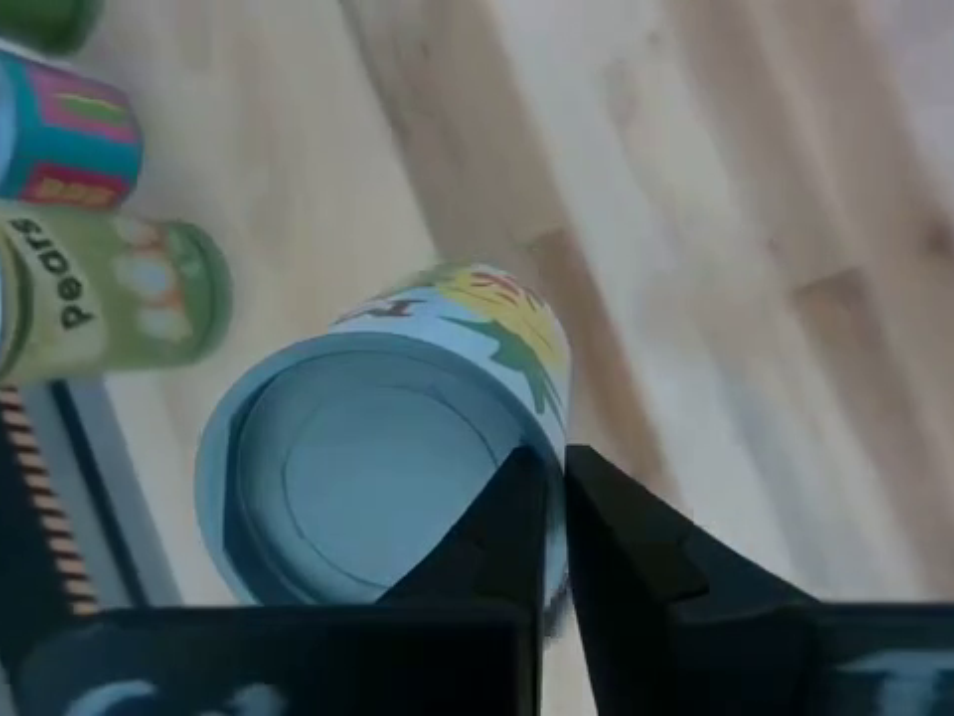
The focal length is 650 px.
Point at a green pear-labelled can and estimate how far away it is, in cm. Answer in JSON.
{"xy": [30, 291], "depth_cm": 20.8}
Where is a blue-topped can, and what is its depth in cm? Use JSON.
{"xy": [24, 128], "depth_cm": 25.4}
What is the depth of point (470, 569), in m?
0.065
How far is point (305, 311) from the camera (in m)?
0.277
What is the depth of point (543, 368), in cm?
12.6
